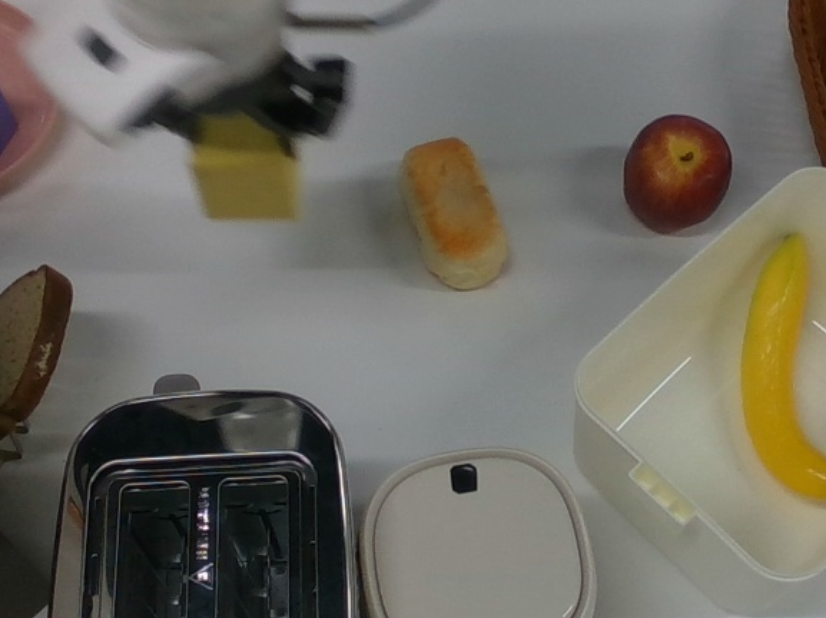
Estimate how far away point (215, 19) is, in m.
0.573
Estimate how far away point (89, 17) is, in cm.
59.9
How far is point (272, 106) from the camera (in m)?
0.752
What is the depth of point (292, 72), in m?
0.715
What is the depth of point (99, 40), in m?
0.598
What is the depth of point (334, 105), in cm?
72.5
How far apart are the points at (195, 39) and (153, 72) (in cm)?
2.9
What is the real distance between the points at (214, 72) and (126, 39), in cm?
4.2
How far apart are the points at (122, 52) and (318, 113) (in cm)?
16.2
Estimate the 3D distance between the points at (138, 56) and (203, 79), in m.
0.033
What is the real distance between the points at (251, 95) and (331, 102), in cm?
6.5
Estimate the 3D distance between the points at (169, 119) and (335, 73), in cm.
11.6
